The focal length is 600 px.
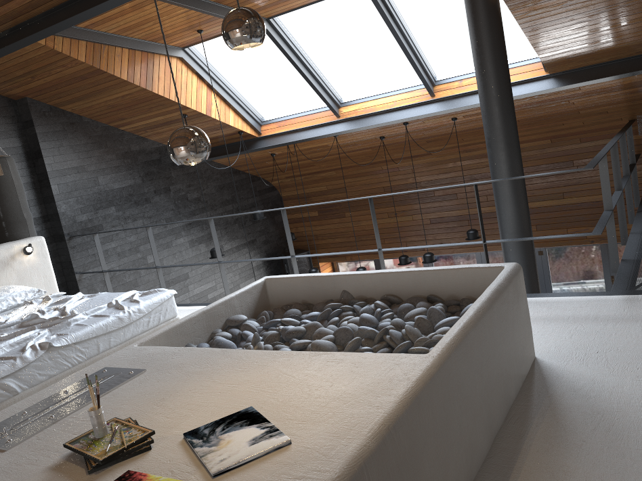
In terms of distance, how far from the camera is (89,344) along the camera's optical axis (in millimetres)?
3723

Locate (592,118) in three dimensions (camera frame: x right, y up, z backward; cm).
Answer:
(349, 157, -774)

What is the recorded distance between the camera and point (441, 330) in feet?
10.0

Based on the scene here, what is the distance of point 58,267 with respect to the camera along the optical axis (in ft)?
24.5

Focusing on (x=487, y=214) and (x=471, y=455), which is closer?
(x=471, y=455)

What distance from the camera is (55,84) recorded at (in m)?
6.69

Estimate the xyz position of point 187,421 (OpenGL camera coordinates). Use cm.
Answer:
(-49, -66, -220)

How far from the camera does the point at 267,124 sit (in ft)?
27.8

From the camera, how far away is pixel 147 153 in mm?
8546

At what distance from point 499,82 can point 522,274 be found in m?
2.29

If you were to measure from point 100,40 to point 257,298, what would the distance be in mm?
3748

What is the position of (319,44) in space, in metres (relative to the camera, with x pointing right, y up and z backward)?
(-0.01, 2.29, -6.98)

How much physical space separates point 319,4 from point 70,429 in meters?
5.33

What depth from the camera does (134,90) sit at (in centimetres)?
685

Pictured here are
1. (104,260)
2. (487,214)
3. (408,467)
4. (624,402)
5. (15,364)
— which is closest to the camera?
(408,467)

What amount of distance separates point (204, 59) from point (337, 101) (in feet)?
5.79

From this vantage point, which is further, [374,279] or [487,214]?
[487,214]

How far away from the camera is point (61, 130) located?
24.3 feet

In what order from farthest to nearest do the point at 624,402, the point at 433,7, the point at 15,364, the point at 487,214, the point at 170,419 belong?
the point at 487,214 > the point at 433,7 > the point at 15,364 > the point at 624,402 > the point at 170,419

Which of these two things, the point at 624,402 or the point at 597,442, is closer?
the point at 597,442

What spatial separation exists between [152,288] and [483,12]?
569cm

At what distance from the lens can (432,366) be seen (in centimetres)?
227

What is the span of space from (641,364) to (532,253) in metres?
2.27
